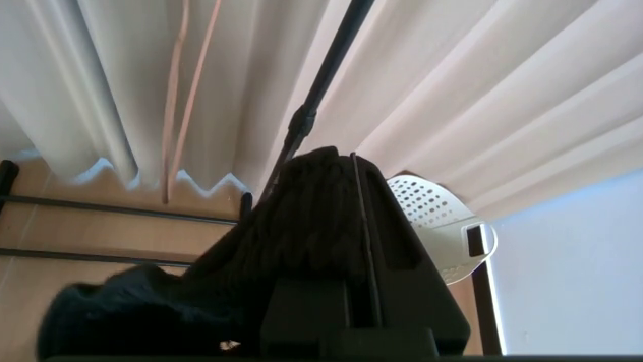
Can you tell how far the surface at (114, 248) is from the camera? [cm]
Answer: 102.9 centimeters
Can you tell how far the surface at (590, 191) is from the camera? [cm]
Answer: 102.3 centimeters
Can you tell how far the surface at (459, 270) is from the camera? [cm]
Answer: 106.8 centimeters
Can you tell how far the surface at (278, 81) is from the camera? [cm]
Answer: 67.3 centimeters
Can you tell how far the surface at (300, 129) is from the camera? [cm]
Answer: 43.2 centimeters
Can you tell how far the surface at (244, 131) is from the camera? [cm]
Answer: 92.5 centimeters
